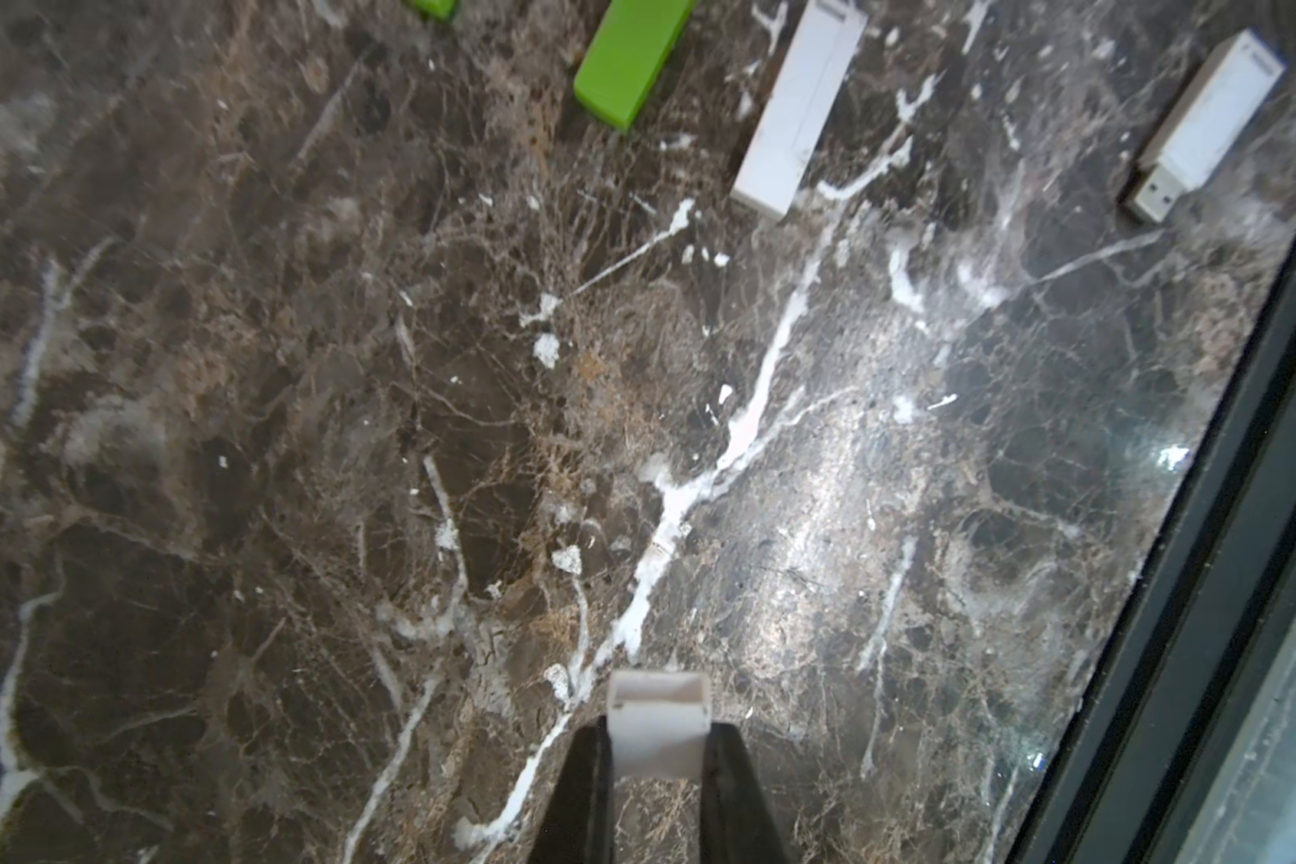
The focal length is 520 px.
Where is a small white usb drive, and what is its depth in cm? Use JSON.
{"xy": [1215, 106], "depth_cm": 15.7}
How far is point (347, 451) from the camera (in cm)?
16.1
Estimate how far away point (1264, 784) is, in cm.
19.0
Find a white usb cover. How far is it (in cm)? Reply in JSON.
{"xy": [796, 87], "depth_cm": 15.0}
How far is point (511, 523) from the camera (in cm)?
16.6
